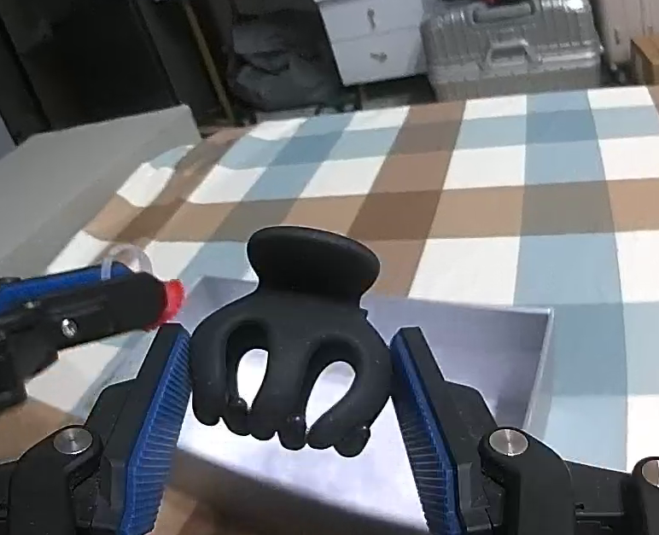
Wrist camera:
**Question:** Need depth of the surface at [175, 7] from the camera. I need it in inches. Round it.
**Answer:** Approx. 73 inches.

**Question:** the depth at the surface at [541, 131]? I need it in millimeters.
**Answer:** Approx. 428 millimeters.

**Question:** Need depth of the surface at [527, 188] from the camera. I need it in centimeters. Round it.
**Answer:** Approx. 37 centimeters.

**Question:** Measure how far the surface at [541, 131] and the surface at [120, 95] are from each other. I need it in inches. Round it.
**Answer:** Approx. 80 inches.

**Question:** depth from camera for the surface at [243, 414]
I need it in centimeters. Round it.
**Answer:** Approx. 11 centimeters.

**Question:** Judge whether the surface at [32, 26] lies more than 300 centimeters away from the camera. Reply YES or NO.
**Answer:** NO.

